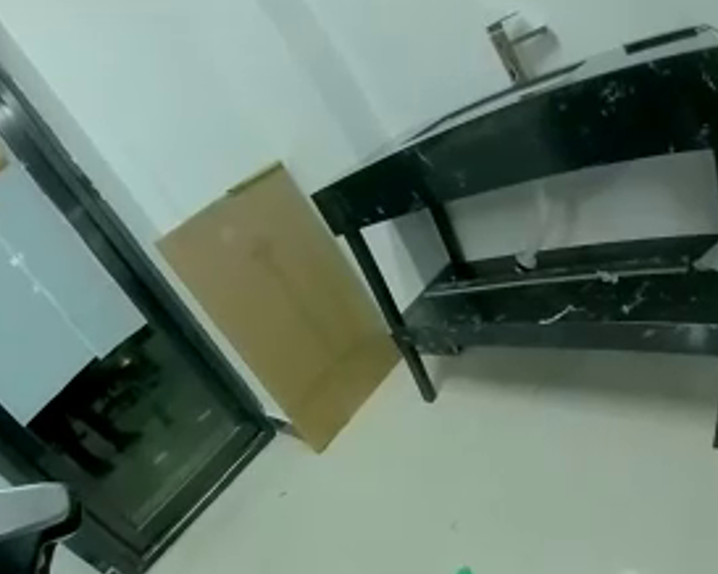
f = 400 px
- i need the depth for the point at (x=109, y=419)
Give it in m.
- 1.293 m
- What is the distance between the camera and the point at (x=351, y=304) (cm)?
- 167.3 cm
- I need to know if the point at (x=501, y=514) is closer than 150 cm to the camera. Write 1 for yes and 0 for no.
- 1
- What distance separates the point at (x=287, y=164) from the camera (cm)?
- 157.6 cm
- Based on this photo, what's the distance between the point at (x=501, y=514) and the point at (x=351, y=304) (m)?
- 1.009 m
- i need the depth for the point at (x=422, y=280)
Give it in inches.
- 60.6 in
